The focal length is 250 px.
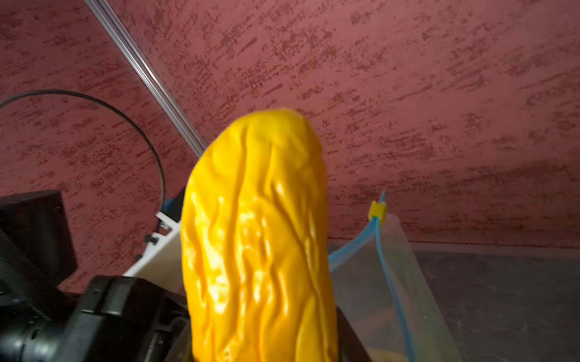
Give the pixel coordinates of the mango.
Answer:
(256, 255)

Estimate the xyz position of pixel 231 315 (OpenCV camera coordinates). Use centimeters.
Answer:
(-1.6, 3.5, 6.7)

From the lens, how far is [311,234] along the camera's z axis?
74 millimetres

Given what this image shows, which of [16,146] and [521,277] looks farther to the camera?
[16,146]

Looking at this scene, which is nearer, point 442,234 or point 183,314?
point 183,314

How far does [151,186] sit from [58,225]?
536 mm

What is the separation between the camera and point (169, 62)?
611mm

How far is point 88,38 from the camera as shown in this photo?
1.930 ft

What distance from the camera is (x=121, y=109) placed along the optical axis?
62.2cm

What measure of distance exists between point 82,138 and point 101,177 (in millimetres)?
95

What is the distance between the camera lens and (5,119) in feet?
1.528

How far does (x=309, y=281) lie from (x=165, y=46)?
68.3 centimetres

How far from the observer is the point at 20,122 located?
481 mm

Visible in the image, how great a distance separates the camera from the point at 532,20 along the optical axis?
0.276 m

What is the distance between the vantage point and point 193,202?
0.075 m

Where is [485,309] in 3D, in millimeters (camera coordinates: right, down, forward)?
(271, 168, 372)

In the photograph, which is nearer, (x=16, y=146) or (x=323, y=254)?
(x=323, y=254)

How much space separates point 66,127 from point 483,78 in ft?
2.562
